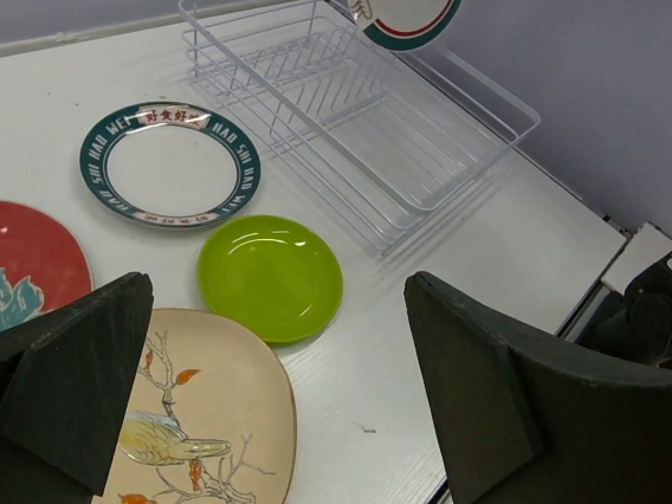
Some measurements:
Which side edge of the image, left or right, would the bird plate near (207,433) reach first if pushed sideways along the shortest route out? left
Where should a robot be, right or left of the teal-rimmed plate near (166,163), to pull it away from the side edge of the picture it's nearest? right
